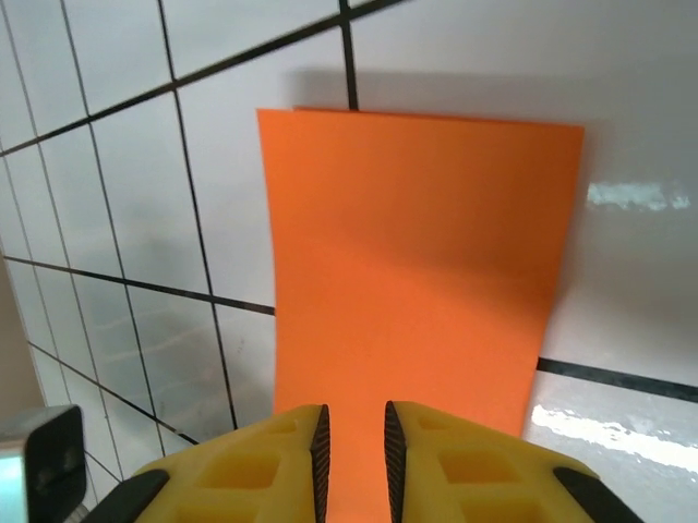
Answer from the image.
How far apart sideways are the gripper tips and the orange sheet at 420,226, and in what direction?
Roughly 1.9 centimetres right for the orange sheet at 420,226.
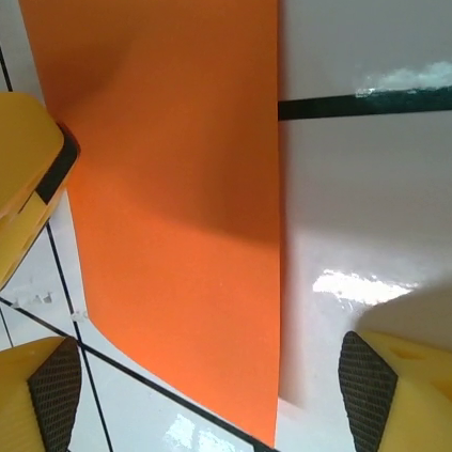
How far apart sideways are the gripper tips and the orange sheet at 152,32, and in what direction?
Roughly 1.4 centimetres left for the orange sheet at 152,32.
